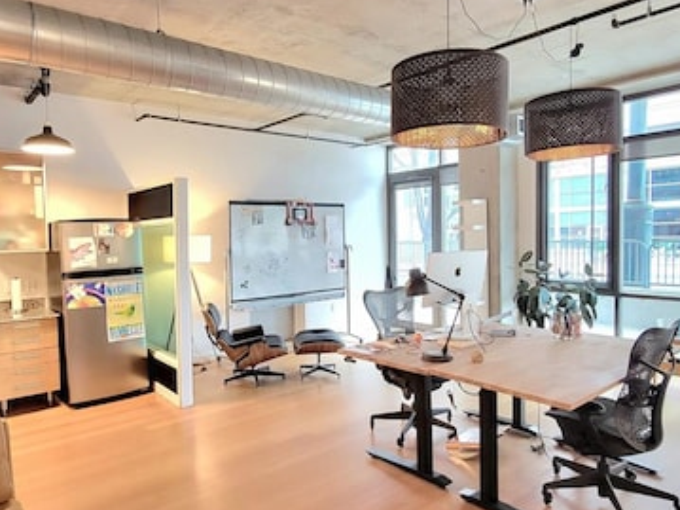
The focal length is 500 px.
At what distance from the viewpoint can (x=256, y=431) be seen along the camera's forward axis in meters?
3.98

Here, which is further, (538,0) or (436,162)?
(436,162)

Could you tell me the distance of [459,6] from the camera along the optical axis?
3.39m

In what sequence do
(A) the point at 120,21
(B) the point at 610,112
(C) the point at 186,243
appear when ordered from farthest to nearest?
(C) the point at 186,243, (A) the point at 120,21, (B) the point at 610,112

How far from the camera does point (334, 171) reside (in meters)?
7.46

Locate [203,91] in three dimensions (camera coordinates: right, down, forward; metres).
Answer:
(-0.99, -1.18, 3.60)

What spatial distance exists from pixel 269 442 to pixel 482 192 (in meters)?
3.92

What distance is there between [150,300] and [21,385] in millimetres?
1435

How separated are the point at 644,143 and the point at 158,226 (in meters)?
5.17

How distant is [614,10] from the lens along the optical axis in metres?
3.52

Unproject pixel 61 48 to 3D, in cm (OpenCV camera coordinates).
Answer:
(-163, -120, 290)

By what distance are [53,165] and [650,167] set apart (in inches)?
244

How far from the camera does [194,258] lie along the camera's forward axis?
18.7 feet

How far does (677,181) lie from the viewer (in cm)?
522

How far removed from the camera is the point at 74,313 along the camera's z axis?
4597mm

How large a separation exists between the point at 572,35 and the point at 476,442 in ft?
10.6

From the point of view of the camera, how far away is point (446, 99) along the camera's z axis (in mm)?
2170

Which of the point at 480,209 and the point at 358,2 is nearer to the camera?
the point at 358,2

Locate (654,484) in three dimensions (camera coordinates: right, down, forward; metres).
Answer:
(1.89, 1.38, 3.06)

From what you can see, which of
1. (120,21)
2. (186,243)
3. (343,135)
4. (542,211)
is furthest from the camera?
(343,135)

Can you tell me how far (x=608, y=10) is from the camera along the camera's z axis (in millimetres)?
3487

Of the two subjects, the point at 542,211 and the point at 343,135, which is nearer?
the point at 542,211

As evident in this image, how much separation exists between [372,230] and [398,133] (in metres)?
5.61
